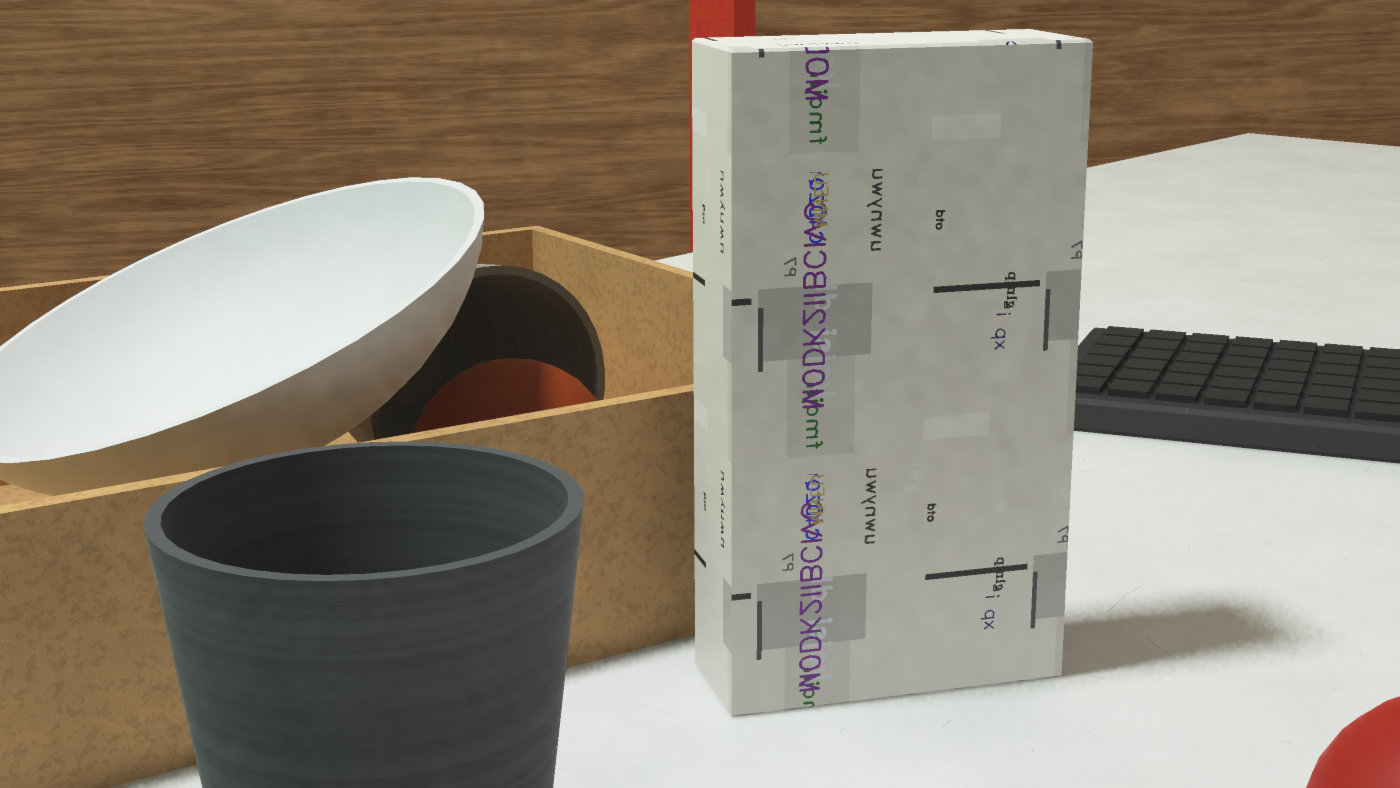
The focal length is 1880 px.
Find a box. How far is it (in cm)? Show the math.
Location: (884, 359)
Opposite edges: (892, 33), (895, 696)
Size in pixels = √((895 − 892)² + (696 − 33)²) = 663 px
Actual size ≈ 17.8 cm
Depth = focal length × actual size / size in pixels = 1880 × 17.8 / 663 = 50.5 cm
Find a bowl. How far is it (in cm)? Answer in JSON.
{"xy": [239, 338], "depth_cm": 63.7}
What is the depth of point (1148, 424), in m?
0.748
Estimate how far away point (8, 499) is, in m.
0.674
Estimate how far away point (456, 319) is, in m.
0.720
